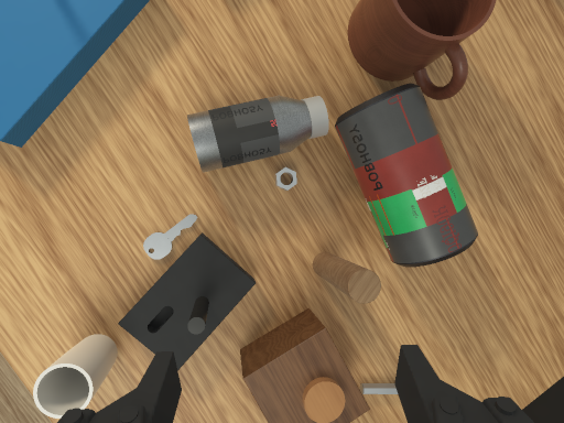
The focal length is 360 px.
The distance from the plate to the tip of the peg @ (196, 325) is 2.1 in.
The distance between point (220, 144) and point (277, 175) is 2.2 in.
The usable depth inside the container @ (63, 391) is 2.2 in.
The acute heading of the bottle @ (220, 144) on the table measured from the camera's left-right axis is 14 degrees.
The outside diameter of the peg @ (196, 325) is 0.4 in.
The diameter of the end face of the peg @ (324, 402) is 1.1 in.
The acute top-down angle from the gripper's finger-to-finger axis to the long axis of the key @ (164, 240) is 36 degrees.
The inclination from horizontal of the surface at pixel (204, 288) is 0 degrees.
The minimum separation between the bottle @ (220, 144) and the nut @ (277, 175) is 0.5 in.
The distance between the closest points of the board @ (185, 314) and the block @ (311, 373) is 1.2 in.
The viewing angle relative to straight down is 9 degrees.
